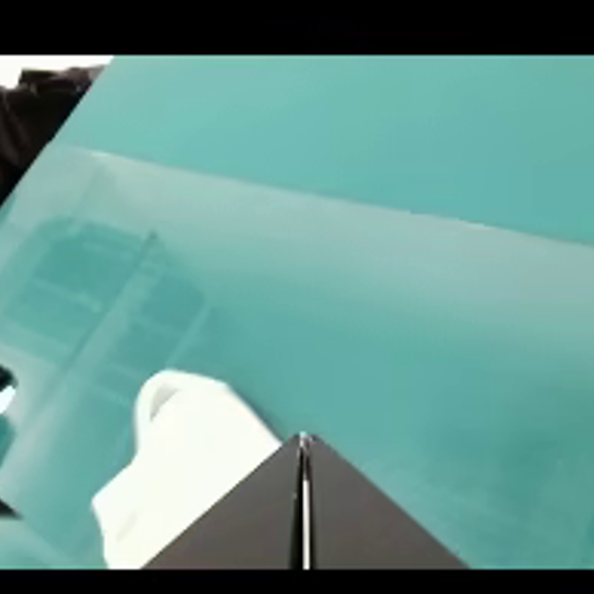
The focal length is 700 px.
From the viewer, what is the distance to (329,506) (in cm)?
12.3

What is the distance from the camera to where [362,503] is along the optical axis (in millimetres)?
124

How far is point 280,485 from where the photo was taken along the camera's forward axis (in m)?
0.13

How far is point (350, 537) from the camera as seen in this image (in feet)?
0.36

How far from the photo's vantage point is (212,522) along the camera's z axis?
0.12 m

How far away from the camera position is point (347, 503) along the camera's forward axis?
0.12m

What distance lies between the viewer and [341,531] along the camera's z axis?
0.371 feet

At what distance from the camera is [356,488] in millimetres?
132
